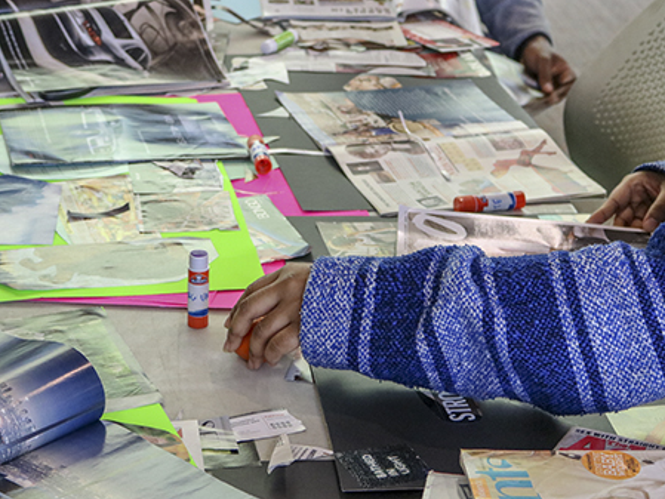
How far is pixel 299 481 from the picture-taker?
82cm

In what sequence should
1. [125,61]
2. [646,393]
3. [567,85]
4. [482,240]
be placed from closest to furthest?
[646,393], [482,240], [125,61], [567,85]

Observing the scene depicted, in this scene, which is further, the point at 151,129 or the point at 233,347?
the point at 151,129

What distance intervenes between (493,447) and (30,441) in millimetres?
403

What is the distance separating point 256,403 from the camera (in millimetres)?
920

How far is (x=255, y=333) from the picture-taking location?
945 millimetres

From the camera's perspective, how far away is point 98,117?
1.46m

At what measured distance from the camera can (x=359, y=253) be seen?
118cm

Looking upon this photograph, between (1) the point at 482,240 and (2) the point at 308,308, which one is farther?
(1) the point at 482,240

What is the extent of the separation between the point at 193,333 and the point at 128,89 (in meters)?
0.67

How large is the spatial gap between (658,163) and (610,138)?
58 centimetres

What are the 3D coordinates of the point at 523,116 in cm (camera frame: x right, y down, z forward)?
(32, -22, 161)

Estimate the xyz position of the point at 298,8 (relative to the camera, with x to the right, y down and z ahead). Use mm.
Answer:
(-68, -484, 1940)

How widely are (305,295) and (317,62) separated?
949 mm

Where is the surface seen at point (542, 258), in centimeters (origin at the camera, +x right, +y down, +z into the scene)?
(18, 1, 86)

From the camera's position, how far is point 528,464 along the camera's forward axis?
0.81 m

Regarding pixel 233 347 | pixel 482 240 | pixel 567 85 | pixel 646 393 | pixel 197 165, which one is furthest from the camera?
pixel 567 85

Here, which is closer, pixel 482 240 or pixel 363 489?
pixel 363 489

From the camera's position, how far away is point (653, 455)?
82cm

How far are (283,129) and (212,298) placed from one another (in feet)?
1.63

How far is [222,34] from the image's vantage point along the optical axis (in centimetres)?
185

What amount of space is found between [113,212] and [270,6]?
84cm

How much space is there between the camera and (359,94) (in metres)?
1.65
